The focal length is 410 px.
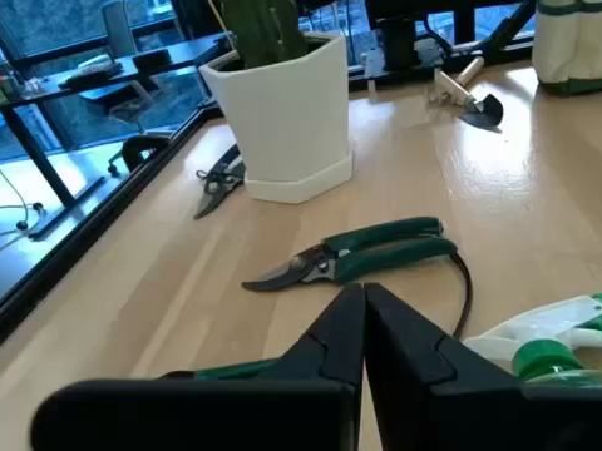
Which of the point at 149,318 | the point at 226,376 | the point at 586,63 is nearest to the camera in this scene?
the point at 226,376

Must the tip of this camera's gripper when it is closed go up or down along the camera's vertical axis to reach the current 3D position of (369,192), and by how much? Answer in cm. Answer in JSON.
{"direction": "up", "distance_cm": 5.3}

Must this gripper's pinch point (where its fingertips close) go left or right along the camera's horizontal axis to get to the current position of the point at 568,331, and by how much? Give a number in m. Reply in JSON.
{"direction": "right", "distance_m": 0.120}

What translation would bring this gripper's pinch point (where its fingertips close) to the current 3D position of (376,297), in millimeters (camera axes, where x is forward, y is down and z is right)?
(-16, -4, 2)

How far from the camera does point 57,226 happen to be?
2736mm

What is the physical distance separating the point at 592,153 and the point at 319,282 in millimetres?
278

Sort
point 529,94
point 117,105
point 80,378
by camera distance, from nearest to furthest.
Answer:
point 80,378, point 529,94, point 117,105

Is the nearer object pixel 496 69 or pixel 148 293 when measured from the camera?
pixel 148 293

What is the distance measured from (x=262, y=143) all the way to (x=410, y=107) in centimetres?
26.9

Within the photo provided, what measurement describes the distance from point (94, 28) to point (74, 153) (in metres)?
1.145

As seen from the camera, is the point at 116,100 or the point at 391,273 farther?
the point at 116,100

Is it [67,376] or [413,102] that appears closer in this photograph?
[67,376]

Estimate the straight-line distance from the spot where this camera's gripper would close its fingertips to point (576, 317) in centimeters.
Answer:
16.1

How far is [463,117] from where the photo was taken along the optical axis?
484 mm

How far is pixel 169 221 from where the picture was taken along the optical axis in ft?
1.486

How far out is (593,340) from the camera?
19.1 centimetres

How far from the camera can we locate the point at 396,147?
46.3 centimetres

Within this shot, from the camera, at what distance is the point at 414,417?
0.062 metres

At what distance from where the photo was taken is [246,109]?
1.186ft

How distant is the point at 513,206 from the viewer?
0.323 meters

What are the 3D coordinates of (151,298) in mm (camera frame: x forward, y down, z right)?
(346, 62, -125)

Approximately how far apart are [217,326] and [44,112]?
13.576 ft

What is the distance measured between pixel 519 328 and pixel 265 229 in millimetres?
241

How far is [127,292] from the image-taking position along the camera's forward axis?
0.362 meters

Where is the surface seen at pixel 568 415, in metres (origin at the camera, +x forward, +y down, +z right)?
(0.033, 0.016, 0.023)

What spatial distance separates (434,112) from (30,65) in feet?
13.175

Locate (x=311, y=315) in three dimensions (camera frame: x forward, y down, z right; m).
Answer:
(0.283, 0.062, 0.008)
